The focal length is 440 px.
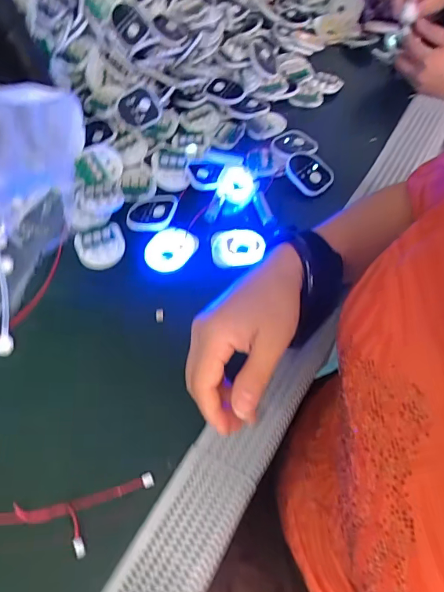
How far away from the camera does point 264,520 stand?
443 millimetres

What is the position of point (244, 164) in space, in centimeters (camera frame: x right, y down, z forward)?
(2.8, -16.5, 54.8)

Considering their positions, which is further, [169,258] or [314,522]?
[169,258]

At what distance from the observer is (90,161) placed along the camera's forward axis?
0.519 m

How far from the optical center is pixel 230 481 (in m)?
0.330

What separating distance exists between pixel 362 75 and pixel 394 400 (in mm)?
679

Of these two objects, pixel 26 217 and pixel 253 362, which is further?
pixel 26 217

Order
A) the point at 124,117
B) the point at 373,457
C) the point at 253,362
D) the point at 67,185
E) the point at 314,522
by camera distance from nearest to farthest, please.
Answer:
the point at 373,457
the point at 253,362
the point at 314,522
the point at 67,185
the point at 124,117

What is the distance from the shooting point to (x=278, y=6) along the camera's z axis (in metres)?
0.816

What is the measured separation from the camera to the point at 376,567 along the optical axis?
23.1cm

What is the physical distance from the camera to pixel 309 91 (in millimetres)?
664

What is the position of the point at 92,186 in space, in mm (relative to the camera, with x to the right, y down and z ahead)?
(-147, -124, 495)

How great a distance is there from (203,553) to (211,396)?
10.9 cm

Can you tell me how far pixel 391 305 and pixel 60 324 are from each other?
298mm

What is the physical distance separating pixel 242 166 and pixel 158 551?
423 mm

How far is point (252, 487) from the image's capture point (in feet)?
1.093

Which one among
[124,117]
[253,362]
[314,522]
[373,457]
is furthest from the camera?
[124,117]

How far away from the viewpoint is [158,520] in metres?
0.316

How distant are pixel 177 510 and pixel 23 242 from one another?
0.327 m

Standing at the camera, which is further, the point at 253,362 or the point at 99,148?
the point at 99,148

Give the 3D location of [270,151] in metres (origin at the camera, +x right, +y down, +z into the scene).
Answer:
(0.063, -0.187, 0.565)

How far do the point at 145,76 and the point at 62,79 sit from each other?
0.114 m

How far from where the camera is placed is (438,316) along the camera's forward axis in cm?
26.5
